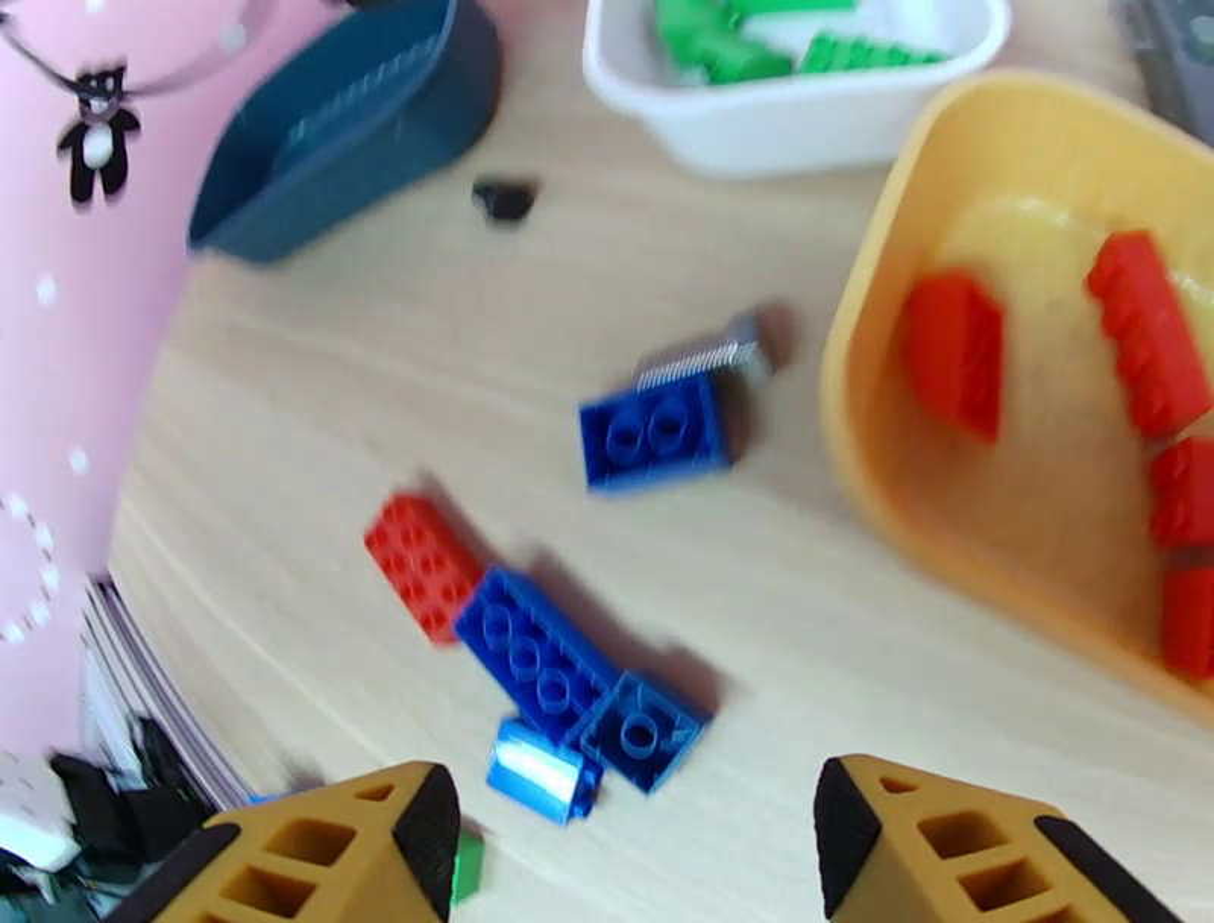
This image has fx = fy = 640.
**Would cropping away the right half of this picture keep the yellow plastic tray near 1022,167 in view?**
No.

**Which direction, left or right in the image, do you nudge the silver screw near 735,348 to move it nearer the green lego near 474,856?**
Left.

**If a detector's box for the green lego near 474,856 landed squarely on the silver screw near 735,348, is the box displaced to the right or left of where it belongs?**
Right.

